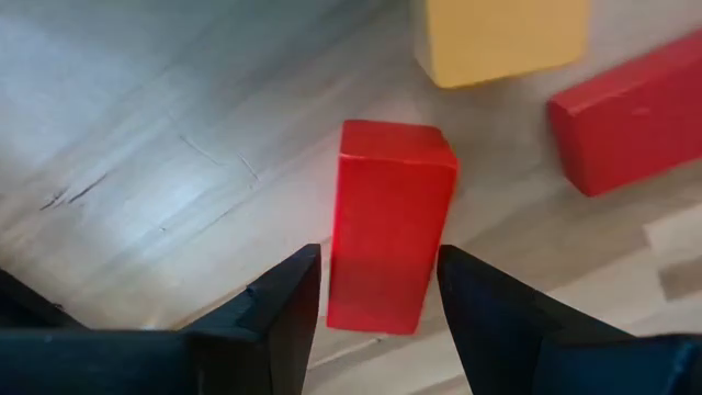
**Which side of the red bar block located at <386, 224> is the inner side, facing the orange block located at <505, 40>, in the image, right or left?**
right

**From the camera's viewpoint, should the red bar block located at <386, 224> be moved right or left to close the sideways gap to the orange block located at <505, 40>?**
right

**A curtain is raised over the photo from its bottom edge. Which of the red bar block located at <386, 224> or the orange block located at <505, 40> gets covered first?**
the red bar block

